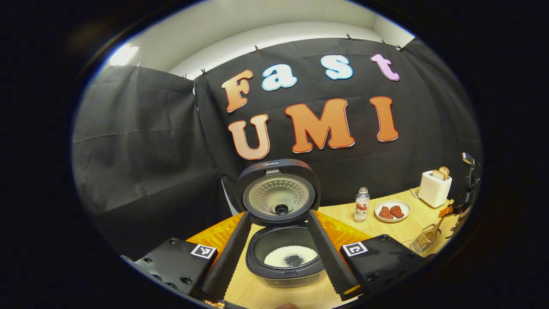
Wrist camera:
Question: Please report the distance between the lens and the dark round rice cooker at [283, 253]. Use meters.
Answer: About 0.355 meters

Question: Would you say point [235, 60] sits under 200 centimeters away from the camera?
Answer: Yes

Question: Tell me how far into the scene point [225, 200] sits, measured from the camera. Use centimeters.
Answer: About 104.9 centimeters

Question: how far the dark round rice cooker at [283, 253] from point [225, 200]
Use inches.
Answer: About 32.6 inches

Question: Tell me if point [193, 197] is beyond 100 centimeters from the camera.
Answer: No

